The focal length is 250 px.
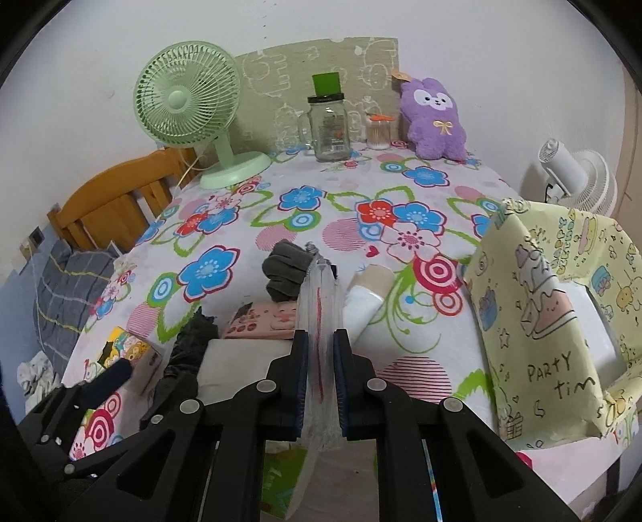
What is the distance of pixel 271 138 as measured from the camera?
1.825 feet

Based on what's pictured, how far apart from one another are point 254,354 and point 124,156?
2.667 feet

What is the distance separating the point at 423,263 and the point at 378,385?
189 millimetres

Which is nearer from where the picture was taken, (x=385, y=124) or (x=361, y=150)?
(x=385, y=124)

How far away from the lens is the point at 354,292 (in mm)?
203

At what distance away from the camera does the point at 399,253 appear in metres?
0.25

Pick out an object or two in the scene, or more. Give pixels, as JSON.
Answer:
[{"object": "yellow gift bag", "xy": [554, 321]}]

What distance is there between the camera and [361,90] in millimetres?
460

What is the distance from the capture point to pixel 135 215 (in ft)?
2.22

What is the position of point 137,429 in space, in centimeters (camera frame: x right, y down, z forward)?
(-16.3, 13.8, 14.3)

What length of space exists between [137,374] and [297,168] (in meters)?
0.44

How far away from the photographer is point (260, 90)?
0.46 metres

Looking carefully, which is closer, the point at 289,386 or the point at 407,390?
the point at 289,386

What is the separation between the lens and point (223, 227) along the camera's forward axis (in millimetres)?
344

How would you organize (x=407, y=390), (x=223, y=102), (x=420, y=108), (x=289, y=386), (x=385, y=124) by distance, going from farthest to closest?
1. (x=385, y=124)
2. (x=420, y=108)
3. (x=223, y=102)
4. (x=407, y=390)
5. (x=289, y=386)

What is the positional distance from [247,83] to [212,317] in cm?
55.4

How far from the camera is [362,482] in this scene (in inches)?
4.50

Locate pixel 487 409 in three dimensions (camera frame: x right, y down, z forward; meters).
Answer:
(0.122, 0.097, 0.129)
